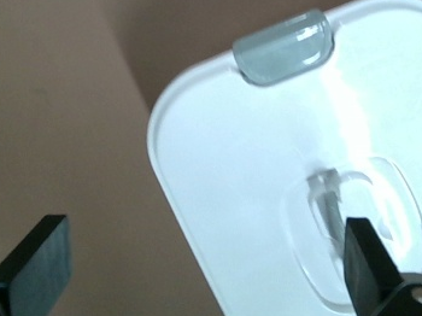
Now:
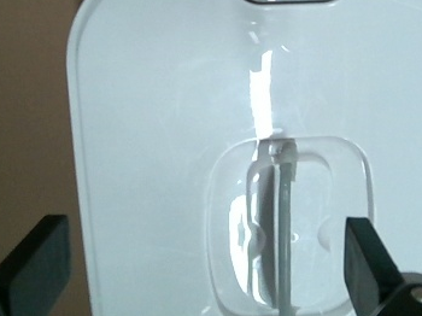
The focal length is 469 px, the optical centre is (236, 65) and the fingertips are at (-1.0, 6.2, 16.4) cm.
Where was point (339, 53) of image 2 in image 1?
[343, 97]
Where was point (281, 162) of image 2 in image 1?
[328, 189]
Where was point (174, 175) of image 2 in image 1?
[254, 219]
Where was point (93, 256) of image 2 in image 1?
[217, 289]
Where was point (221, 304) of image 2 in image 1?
[322, 298]
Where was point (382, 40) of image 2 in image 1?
[373, 76]
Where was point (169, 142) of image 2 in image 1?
[243, 199]
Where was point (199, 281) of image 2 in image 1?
[300, 286]
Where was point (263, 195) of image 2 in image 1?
[325, 215]
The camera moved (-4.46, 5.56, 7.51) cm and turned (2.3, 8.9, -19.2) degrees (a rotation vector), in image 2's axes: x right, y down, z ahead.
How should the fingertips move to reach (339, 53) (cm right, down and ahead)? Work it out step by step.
Match in image 1: (343, 97)
Lens distortion: small
Without the rotation = (343, 97) rotated by (-2.3, -8.9, 19.2) degrees = (251, 136)
Parallax in x = 251 − 339 = -88 px
Pixels from centre = 251 − 236 = 15 px
Depth = (focal length × move right − pixels from centre × move ahead) ÷ parallax = (469 × (-4.46) − 15 × 7.51) ÷ (-88) = (-2091.74 − 112.65) ÷ (-88) = -2204.39 ÷ (-88) = 25.0 cm
Right of the camera = (x − centre x) × depth ÷ focal length = (339 − 236) × 25.0 ÷ 469 = 5.5 cm
Down from the camera = (y − centre y) × depth ÷ focal length = (53 − 65) × 25.0 ÷ 469 = -0.6 cm
Offset = (right, down, depth) − fingertips = (5.5, -0.6, 25.0) − (-1.0, 6.2, 16.4) = (6.5, -6.8, 8.6) cm
Is that point where the fingertips would close? no
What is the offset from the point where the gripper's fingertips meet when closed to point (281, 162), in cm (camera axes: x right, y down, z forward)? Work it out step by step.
Match in image 1: (328, 189)
Lens distortion: small
Without the rotation = (328, 189) rotated by (-2.3, -8.9, 19.2) degrees = (207, 219)
Parallax in x = 207 − 281 = -74 px
Pixels from centre = 207 − 236 = -29 px
Depth = (focal length × move right − pixels from centre × move ahead) ÷ parallax = (469 × (-4.46) − (-29) × 7.51) ÷ (-74) = (-2091.74 − (-217.79)) ÷ (-74) = -1873.95 ÷ (-74) = 25.3 cm
Right of the camera = (x − centre x) × depth ÷ focal length = (281 − 236) × 25.3 ÷ 469 = 2.4 cm
Down from the camera = (y − centre y) × depth ÷ focal length = (162 − 65) × 25.3 ÷ 469 = 5.2 cm
Offset = (right, down, depth) − fingertips = (2.4, 5.2, 25.3) − (-1.0, 6.2, 16.4) = (3.4, -1.0, 8.9) cm
Is that point where the fingertips would close? no
